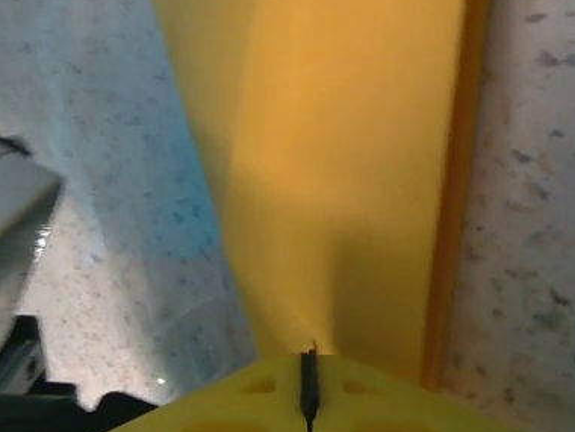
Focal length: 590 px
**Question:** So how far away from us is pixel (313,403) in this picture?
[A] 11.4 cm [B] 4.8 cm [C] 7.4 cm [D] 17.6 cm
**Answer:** [C] 7.4 cm

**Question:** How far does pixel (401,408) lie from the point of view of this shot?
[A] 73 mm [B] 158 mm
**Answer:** [A] 73 mm

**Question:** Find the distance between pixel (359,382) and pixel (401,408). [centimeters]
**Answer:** 0.9 cm

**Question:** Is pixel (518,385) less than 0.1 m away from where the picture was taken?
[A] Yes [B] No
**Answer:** [A] Yes

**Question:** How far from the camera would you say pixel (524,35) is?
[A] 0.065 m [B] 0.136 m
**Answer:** [A] 0.065 m

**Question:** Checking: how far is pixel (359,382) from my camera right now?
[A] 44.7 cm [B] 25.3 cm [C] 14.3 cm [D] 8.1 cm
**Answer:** [D] 8.1 cm

